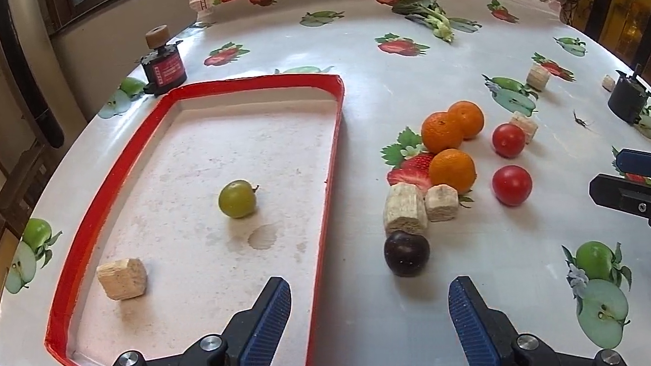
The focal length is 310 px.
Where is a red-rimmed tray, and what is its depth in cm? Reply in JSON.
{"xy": [270, 129], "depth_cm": 26.8}
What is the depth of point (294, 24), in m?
0.46
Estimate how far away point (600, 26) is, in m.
0.94
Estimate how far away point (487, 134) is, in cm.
27.7
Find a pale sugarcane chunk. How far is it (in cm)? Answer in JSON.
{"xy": [124, 279], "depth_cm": 14.7}
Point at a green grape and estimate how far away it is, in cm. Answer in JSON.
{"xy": [237, 198], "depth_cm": 19.5}
